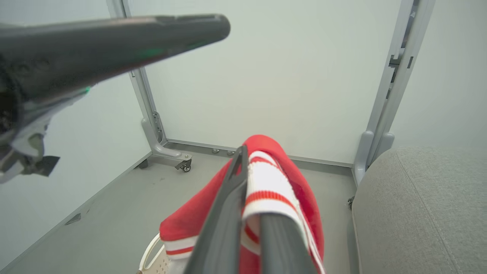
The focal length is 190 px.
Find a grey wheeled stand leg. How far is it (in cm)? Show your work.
Position in the image: (161, 151)
Endpoints: (144, 132), (190, 169)
Apparent size = √((190 − 144)² + (169 − 132)²) = 59 px
Real size ≈ 25.7 cm
Depth = focal length × real size / apparent size = 190 × 25.7 / 59 = 82.8 cm
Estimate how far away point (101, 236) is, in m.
0.594
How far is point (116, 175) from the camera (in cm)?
71.8
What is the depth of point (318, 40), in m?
0.577
